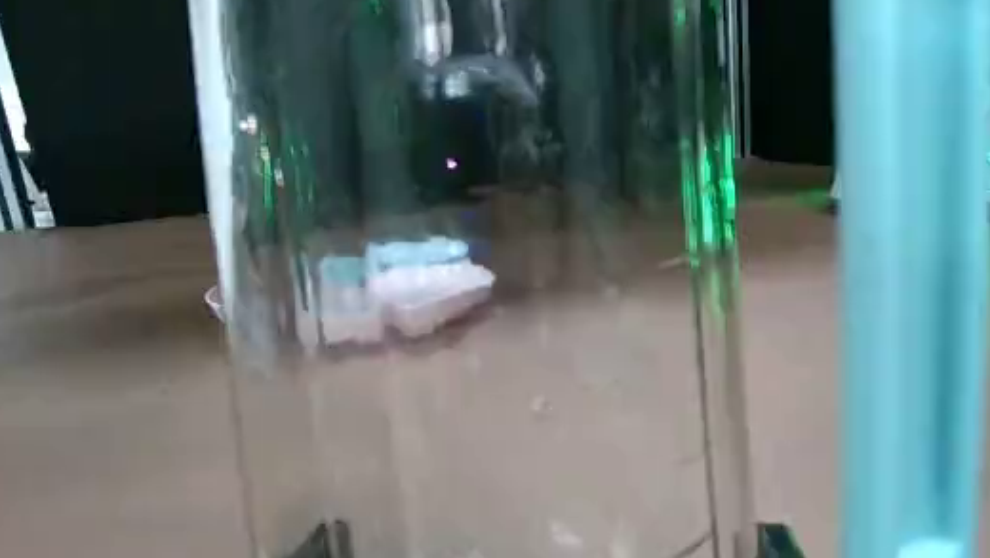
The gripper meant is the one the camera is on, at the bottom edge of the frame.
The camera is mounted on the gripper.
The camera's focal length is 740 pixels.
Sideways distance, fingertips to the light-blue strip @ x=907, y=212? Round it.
2 inches right

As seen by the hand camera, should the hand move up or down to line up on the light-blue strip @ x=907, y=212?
up

